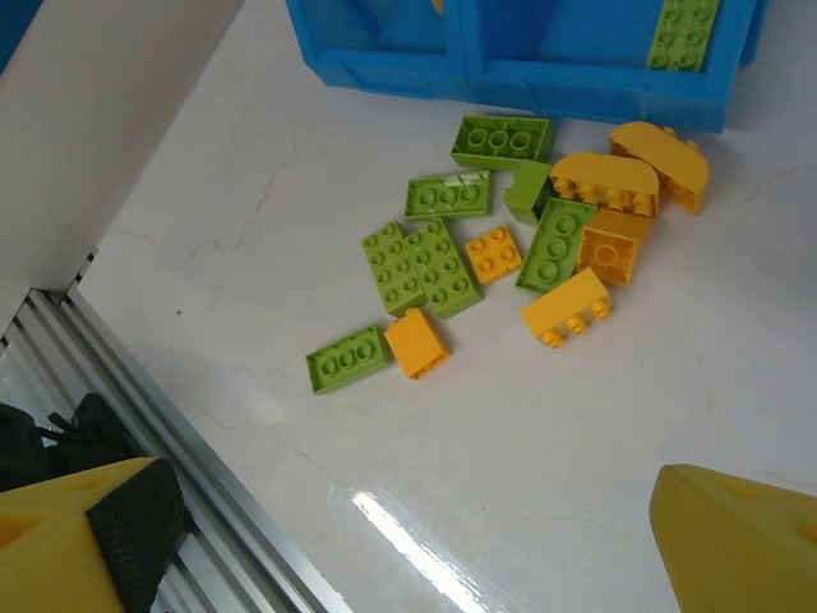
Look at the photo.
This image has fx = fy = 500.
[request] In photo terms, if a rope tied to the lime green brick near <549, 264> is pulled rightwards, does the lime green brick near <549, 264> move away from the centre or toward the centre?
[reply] Away from the centre
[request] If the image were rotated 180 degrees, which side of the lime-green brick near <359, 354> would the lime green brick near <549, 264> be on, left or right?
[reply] Left
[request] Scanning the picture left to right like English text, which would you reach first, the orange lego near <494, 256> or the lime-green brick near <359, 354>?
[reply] The lime-green brick
